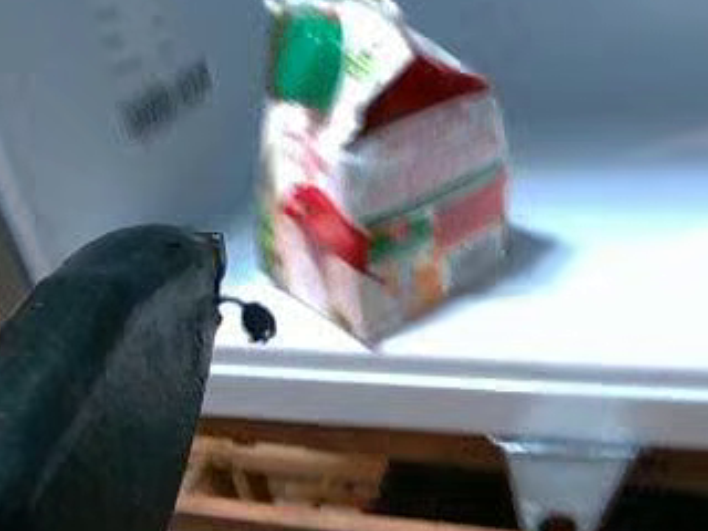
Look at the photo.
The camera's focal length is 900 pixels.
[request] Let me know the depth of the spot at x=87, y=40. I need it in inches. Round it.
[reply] 13
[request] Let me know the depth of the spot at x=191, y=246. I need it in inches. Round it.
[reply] 4
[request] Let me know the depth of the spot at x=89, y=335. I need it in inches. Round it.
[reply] 3
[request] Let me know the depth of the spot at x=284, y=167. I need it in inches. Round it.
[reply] 12
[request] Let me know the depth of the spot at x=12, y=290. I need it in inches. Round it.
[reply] 13
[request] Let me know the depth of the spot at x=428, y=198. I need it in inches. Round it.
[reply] 11
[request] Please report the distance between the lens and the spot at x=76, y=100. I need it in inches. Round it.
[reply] 13
